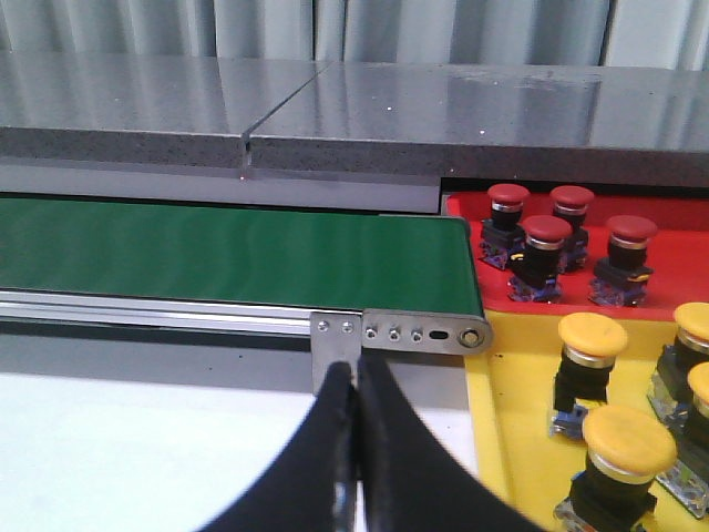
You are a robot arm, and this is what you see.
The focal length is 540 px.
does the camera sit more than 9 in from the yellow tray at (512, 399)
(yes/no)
yes
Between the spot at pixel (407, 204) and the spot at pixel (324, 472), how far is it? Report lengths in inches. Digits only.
23.0
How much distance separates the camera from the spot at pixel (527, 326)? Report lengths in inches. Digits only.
16.1
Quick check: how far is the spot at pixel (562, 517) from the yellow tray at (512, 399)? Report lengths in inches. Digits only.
4.0
